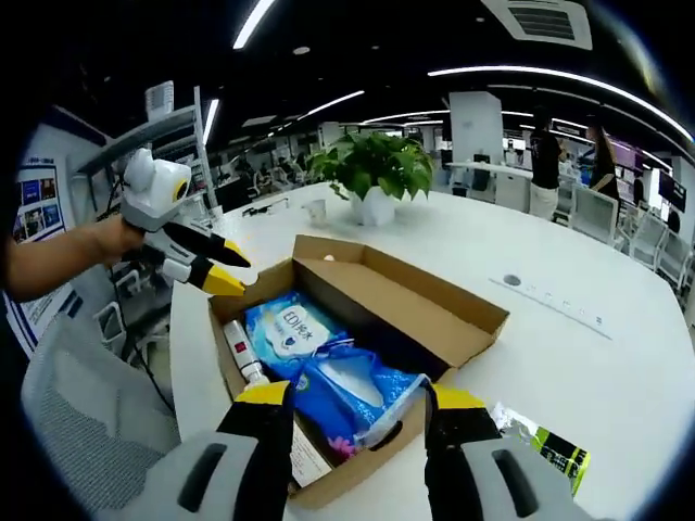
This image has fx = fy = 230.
Q: which of point 406,139 and point 475,109 does the camera see from farther away
A: point 475,109
Q: Which of point 251,219 or point 245,168 is the shorter distance from the camera?
A: point 251,219
Q: How much distance lies between point 470,194 and point 245,168, point to point? In mm, please. Just the number.
A: 5343
Q: Depth of point 470,194 from the viewer? In mm, please. Just the number.
A: 3813
Q: How far away does point 520,294 sit from the point where this was shot? In mm, please. Just the number.
A: 343
Q: Let me know the depth of point 379,205. In mm, please. Just the number.
A: 658
Q: Between point 251,219 and point 379,205, how far is it? In mm, please. Just the number.
A: 690
